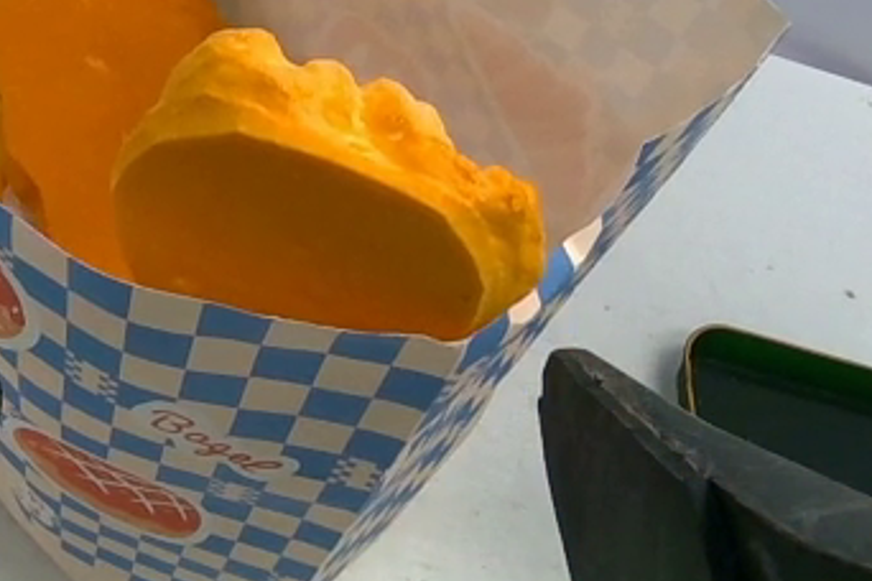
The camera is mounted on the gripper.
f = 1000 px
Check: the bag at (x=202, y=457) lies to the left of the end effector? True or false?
True

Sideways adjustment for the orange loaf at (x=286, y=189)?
Right 0.003 meters

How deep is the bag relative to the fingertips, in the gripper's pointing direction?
0.021 meters

